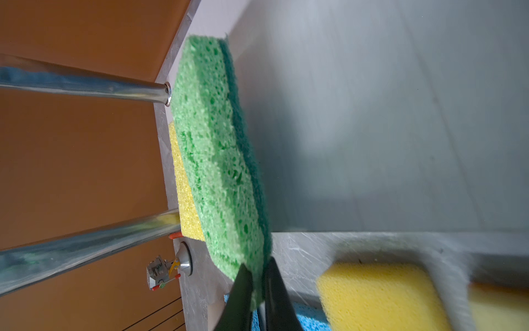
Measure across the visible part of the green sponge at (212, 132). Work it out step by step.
Physical size ~ 11.5 cm
Opposite edges: (189, 36), (254, 307)
Apparent size = sqrt((254 - 189)**2 + (307 - 36)**2) = 279 px
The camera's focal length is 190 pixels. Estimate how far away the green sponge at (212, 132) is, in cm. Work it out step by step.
Distance from the camera = focal length * physical size / apparent size = 190 * 11.5 / 279 = 7.8 cm
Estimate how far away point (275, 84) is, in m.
0.112
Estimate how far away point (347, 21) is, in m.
0.080
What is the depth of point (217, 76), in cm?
8.6
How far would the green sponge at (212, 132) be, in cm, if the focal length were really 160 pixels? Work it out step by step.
Distance from the camera = focal length * physical size / apparent size = 160 * 11.5 / 279 = 6.6 cm
